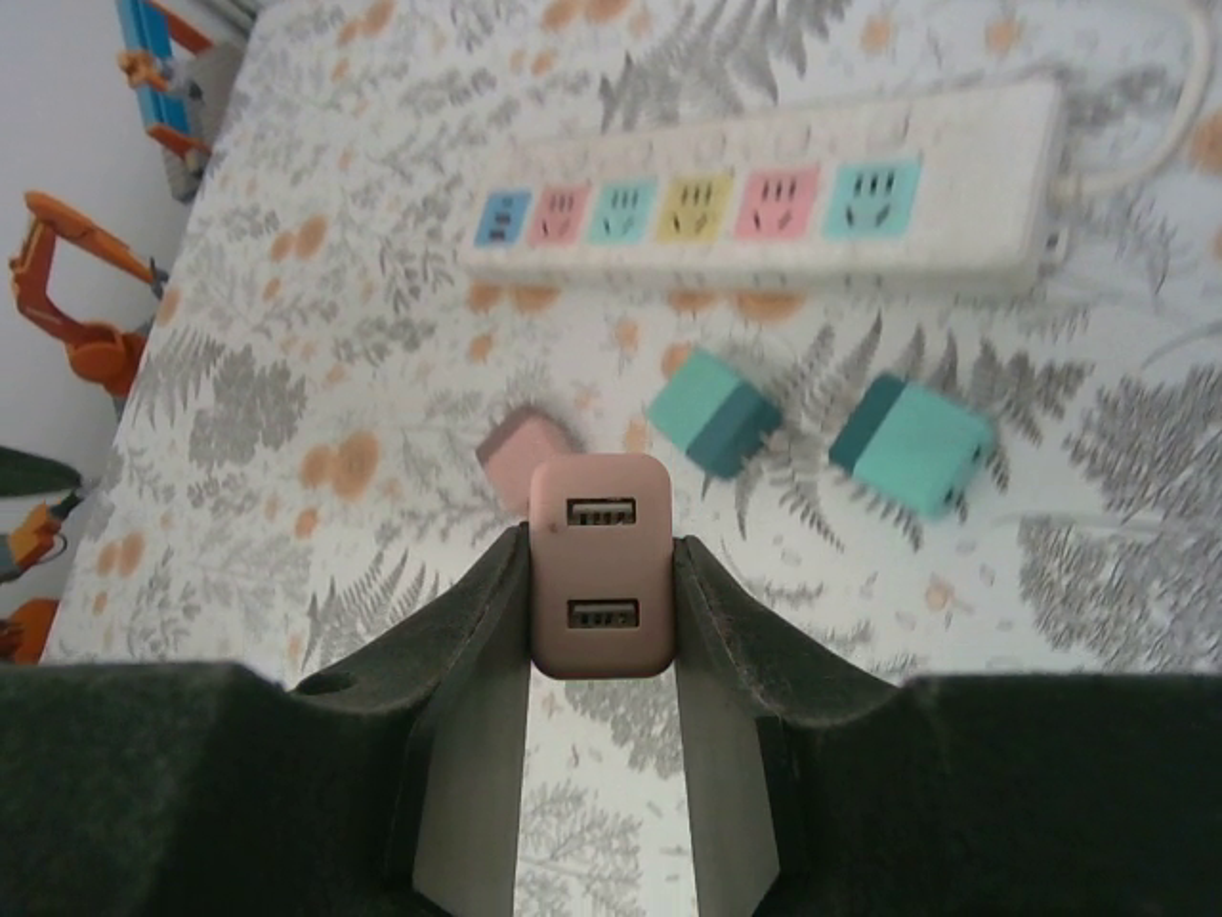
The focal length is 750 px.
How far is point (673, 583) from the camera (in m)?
0.127
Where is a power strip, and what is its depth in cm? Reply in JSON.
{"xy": [923, 191], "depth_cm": 29.0}
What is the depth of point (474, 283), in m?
0.470
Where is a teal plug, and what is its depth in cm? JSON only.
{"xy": [909, 444], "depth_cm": 27.2}
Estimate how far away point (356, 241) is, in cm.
55.8
